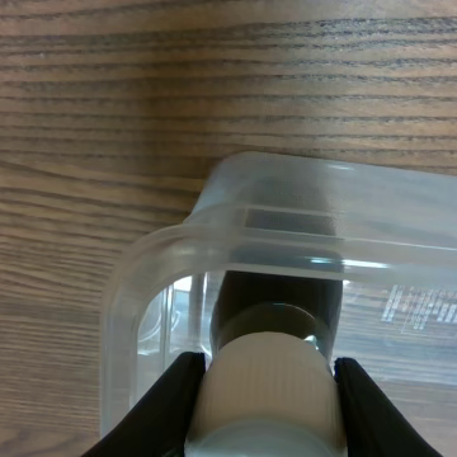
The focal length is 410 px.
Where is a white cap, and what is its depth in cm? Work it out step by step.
Location: (268, 404)
Opposite edges: (199, 394), (337, 394)
Apparent span = 337 - 199 = 138 px
Actual span ≈ 2.6 cm
Depth = focal length · actual span / apparent span = 410 · 2.6 / 138 = 7.7 cm
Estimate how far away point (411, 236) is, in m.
0.182
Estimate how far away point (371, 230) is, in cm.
18.0
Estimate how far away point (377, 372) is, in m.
0.219
